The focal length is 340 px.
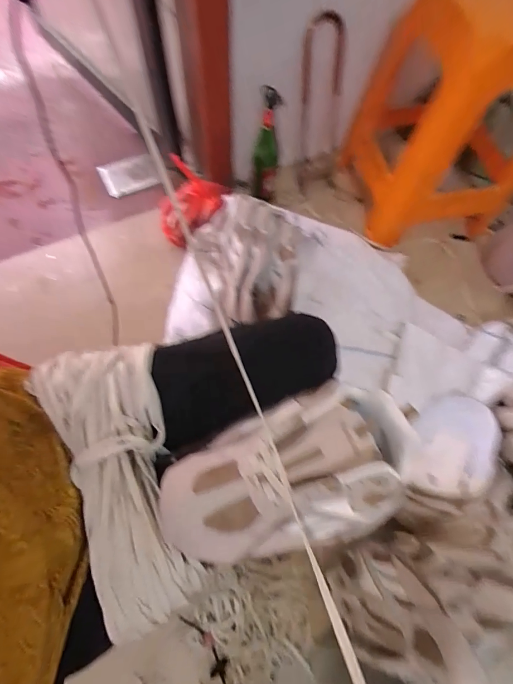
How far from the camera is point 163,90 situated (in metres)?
0.853

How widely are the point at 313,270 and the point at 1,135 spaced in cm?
95.9

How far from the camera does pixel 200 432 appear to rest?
0.425 m

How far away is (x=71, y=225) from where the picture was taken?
856mm

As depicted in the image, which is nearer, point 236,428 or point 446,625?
point 236,428

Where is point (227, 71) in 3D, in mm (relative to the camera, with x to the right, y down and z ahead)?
(-55, -507, 638)

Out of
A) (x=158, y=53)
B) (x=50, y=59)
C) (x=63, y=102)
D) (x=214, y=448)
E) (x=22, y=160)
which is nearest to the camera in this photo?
(x=214, y=448)

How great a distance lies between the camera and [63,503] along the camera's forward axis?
1.072 ft

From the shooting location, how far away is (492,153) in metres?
0.993

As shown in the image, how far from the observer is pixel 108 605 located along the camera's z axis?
0.315 meters

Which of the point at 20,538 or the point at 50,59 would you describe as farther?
the point at 50,59

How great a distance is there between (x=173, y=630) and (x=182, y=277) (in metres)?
0.658

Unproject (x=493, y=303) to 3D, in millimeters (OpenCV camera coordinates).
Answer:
(611, -98, 875)

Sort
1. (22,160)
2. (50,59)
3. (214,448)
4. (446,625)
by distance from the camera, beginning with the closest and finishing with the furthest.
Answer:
(214,448) < (446,625) < (22,160) < (50,59)

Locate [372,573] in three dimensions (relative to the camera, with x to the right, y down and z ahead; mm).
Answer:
(186, 371, 544)

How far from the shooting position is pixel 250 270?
0.651 metres

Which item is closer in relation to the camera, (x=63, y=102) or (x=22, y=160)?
(x=22, y=160)

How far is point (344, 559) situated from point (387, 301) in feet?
1.698

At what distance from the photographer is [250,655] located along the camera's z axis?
569 mm

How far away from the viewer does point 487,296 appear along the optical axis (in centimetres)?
87.8

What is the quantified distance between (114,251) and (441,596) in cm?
95.8

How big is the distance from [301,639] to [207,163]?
3.830 feet

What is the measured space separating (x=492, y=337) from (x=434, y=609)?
0.569 meters
